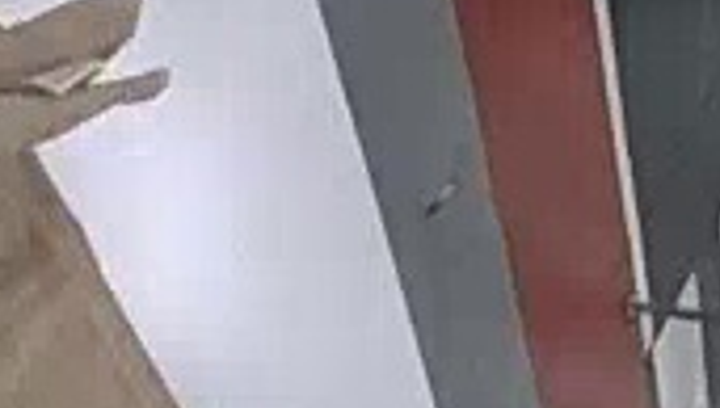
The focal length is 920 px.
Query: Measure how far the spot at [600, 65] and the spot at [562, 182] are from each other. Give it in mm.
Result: roughly 420 millimetres
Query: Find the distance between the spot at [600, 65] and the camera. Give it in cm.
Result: roughly 326.3 centimetres
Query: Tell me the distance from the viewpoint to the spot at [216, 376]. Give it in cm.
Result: roughly 48.0 centimetres
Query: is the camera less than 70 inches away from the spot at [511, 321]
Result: no
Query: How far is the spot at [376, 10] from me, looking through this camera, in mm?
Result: roughly 2376 millimetres
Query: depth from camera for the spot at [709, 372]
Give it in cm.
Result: roughly 451.0 centimetres
